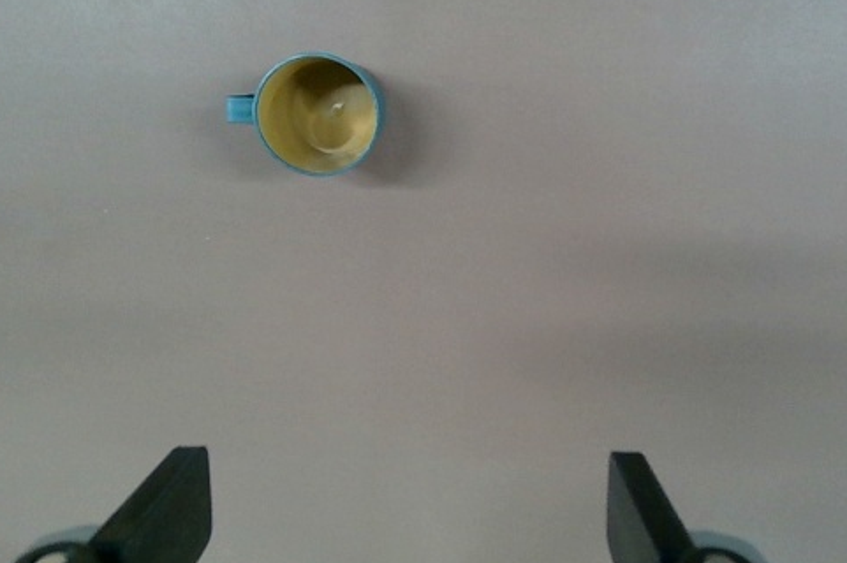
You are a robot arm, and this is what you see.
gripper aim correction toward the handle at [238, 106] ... 136 mm to the left / 101 mm up
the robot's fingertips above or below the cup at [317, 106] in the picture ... below
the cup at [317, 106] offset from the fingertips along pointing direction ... 396 mm
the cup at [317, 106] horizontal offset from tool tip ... 99 mm to the left
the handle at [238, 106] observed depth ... 460 mm
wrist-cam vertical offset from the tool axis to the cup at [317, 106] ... 105 mm up
